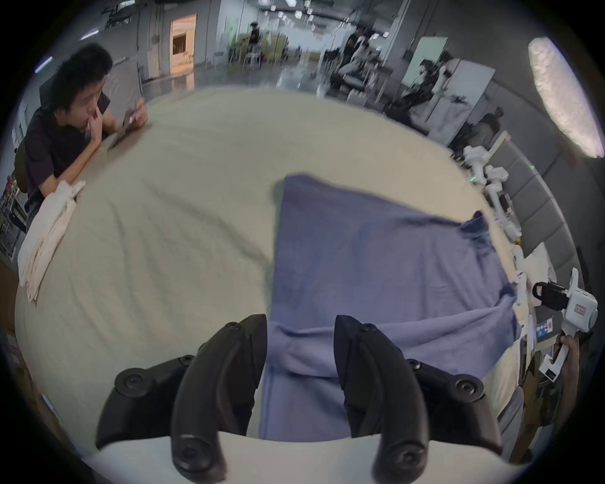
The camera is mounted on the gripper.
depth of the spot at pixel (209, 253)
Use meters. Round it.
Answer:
0.19
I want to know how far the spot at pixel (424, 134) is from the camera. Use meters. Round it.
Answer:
1.81
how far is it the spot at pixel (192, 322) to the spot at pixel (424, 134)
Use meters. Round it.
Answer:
2.93
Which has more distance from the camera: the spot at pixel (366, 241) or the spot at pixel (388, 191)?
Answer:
spot at pixel (388, 191)
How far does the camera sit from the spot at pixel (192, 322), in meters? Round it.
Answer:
0.15
